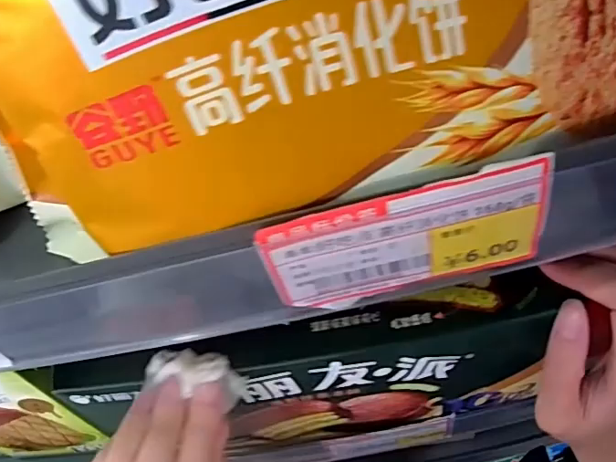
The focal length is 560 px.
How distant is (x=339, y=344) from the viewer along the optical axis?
0.722 feet

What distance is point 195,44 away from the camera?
95 millimetres

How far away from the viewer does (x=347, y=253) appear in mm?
135

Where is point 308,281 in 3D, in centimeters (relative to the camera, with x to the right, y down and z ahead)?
(0.0, 1.3, 14.2)

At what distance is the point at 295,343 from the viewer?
0.22 meters

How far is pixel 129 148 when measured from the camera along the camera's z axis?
0.351 feet

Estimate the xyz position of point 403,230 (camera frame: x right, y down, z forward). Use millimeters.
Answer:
(22, 0, 130)

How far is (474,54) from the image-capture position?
106 millimetres

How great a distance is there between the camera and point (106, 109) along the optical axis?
0.327 feet

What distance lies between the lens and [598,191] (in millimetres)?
136

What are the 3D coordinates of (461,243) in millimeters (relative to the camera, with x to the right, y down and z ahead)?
(39, 3, 138)

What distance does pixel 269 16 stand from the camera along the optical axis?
94 mm
